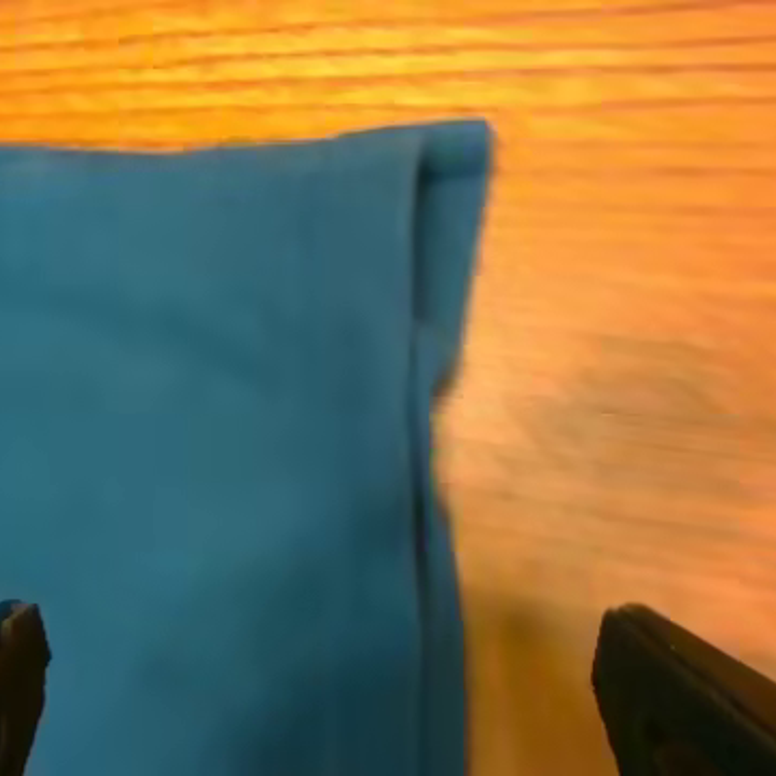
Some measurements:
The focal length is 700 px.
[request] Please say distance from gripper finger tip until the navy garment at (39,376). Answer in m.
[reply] ~0.131m
